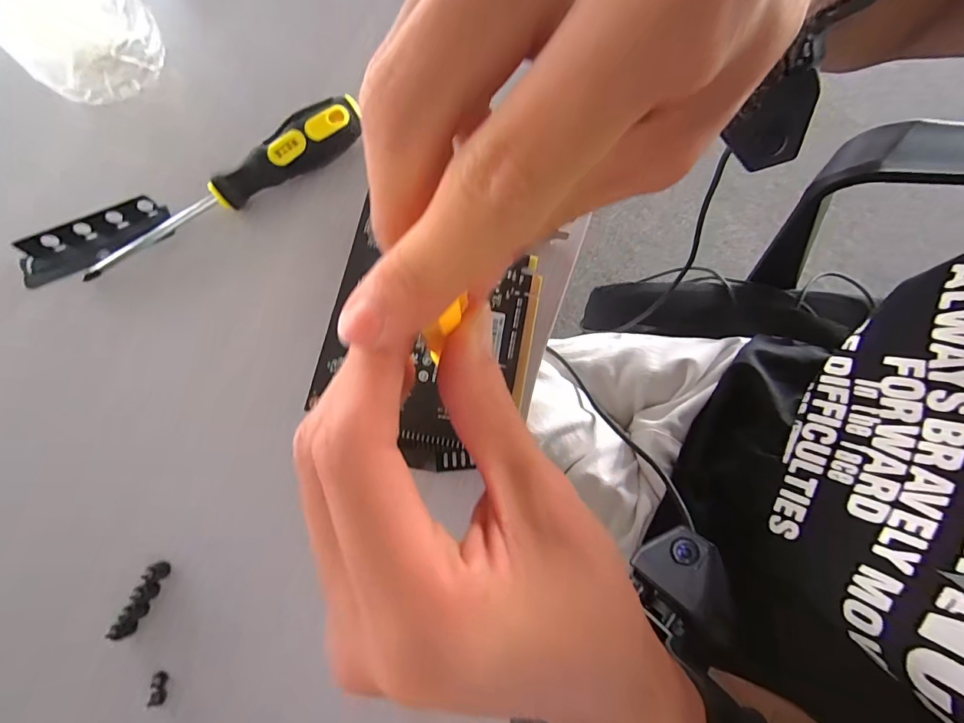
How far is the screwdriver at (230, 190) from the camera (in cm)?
27.4
